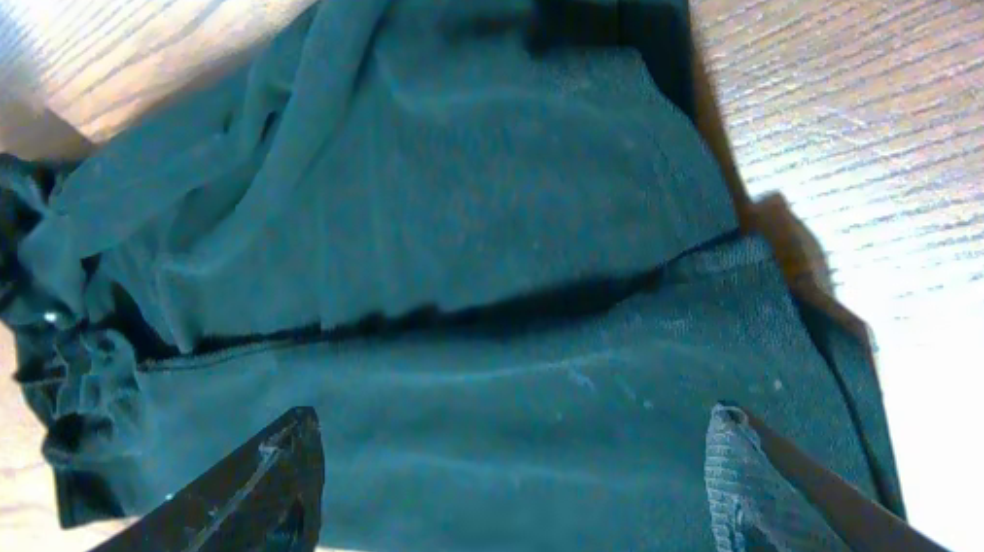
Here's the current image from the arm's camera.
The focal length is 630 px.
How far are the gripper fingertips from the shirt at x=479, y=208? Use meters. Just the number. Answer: 0.137
